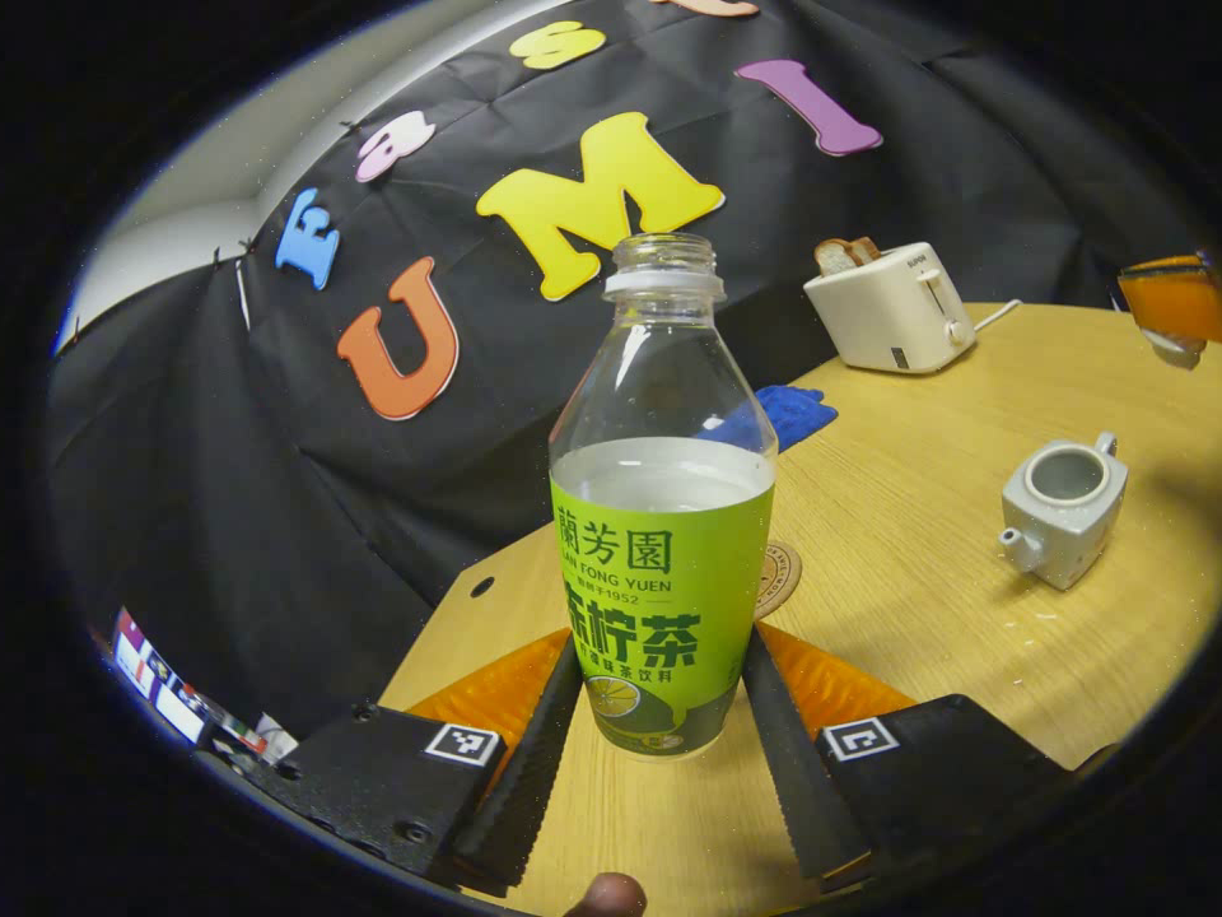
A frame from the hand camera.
the small bottle at pixel <665, 434> width across (centimetres):
5.2
the round wooden coaster at pixel <778, 577>/the small bottle at pixel <665, 434> closer to camera:
small bottle
